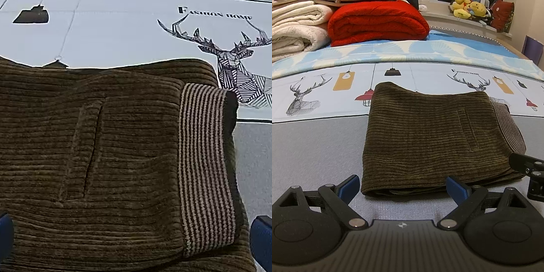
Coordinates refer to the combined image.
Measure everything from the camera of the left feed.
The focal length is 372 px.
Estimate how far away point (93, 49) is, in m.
0.505
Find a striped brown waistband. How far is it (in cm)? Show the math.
Pixel: (208, 164)
Endpoints: (178, 170), (227, 170)
Size in pixels = 227 - 178 = 49 px
True size ≈ 3.5 cm
Distance = focal length * true size / size in pixels = 372 * 3.5 / 49 = 26.6 cm
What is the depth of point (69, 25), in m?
0.554
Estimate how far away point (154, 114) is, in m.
0.309
